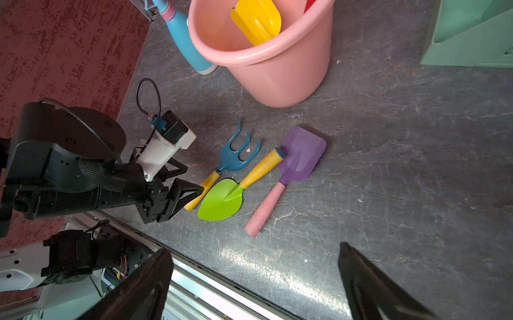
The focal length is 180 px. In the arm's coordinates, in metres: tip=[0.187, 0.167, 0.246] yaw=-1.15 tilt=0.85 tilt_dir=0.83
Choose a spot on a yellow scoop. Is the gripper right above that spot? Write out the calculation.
Yellow scoop: at (255, 15)
Spot straight below the gripper: (311, 230)
Gap right in the image ≈ -0.057 m
Gap up in the image ≈ 0.348 m
Image right, in the arm's axes = (cos(yaw), sin(yaw)) = (cos(-1.15), sin(-1.15)) = (0.408, -0.913)
Image up, in the arm's axes = (-sin(yaw), cos(yaw)) = (0.913, 0.408)
Move = gap right * image right + gap up * image up = -0.057 * (0.408, -0.913) + 0.348 * (0.913, 0.408) = (0.294, 0.194) m
Target = tip + move = (0.187, 0.167) + (0.294, 0.194) = (0.481, 0.361) m
Distance to move = sqrt(0.294^2 + 0.194^2) = 0.352 m
Lined up (within 0.02 m)? 0.352 >= 0.02, so no
